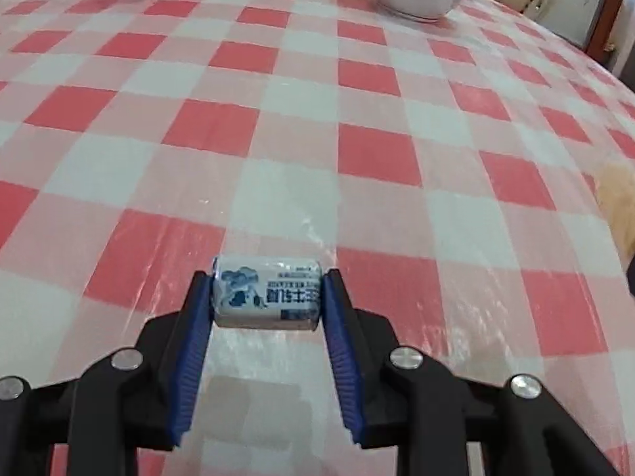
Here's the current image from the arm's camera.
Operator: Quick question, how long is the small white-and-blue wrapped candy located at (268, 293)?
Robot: ~1.2 in
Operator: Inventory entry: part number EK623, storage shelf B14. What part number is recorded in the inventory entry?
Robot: The recorded part number is EK623.
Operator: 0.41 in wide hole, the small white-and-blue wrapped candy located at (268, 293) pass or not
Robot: no
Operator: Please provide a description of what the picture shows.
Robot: The picture shows a black gripper with blue finger pads holding a small white-and-blue wrapped item above a table covered with a red-and-white checked cloth, with part of a white object visible at the top edge.
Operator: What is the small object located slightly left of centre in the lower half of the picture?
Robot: It is a small white item with blue printing that resembles a wrapped candy.
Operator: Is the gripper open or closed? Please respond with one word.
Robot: Closed
